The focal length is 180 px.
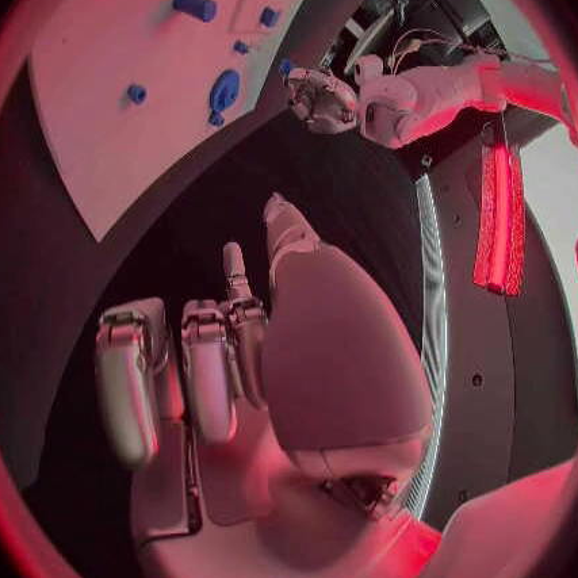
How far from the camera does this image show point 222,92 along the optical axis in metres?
0.200

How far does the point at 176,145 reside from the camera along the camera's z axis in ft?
0.685

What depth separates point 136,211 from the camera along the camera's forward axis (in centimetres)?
21.5

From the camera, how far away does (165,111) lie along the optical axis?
0.147 metres

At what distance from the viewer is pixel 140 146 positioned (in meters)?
0.145

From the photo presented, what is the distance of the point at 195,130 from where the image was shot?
0.226m

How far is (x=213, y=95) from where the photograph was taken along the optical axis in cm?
19.5

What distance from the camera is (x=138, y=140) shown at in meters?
0.136

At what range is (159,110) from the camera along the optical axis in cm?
13.6

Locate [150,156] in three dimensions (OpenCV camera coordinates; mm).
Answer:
(-180, -138, 173)
